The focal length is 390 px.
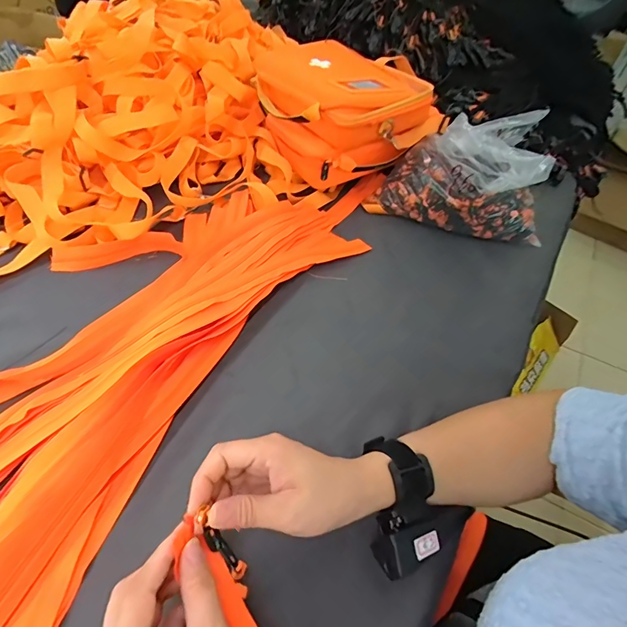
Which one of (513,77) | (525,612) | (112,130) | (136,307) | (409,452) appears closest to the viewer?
(525,612)

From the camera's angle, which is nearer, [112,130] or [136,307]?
[136,307]

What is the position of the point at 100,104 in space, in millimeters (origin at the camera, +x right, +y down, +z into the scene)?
(-329, -322, 610)

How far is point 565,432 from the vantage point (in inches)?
13.73

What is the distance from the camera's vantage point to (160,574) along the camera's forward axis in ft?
0.82

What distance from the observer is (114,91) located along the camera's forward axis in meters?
0.61

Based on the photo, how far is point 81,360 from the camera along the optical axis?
1.456 ft

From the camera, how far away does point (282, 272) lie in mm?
535

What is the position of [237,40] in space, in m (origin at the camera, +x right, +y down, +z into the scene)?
(-0.137, -0.491, 0.711)

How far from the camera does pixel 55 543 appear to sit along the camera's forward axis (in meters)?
0.33

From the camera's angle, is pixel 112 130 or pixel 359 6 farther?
pixel 359 6

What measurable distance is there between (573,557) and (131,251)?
56.6cm

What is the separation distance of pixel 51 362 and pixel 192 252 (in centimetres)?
21.7

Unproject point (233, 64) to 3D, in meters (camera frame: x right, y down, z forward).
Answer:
(-0.135, -0.419, 0.665)

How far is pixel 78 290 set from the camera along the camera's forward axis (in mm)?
520

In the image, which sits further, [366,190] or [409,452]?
[366,190]

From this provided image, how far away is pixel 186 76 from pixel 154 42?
83 mm

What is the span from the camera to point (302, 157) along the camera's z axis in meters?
0.62

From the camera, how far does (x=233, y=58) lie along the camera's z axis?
66.6cm

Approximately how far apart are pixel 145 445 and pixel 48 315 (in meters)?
0.24

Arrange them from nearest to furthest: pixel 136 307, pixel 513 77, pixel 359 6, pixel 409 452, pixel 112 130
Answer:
pixel 409 452 → pixel 136 307 → pixel 112 130 → pixel 359 6 → pixel 513 77

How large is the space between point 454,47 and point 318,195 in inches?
13.48

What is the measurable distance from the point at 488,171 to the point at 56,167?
593 millimetres
